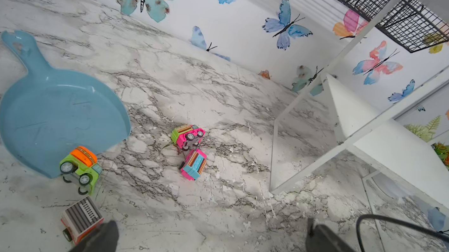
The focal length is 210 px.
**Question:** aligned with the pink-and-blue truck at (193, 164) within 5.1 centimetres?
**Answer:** nope

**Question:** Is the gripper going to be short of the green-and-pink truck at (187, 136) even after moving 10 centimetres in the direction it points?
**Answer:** yep

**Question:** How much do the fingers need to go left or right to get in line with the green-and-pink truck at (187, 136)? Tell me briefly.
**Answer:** 3.6 centimetres left or so.

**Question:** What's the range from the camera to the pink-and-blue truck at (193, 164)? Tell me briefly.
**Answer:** 30.8 centimetres or so.

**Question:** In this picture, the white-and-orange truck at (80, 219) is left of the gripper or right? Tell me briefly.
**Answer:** From what I can see, left.

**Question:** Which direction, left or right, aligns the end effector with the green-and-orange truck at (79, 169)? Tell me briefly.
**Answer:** For the green-and-orange truck at (79, 169), it's left.

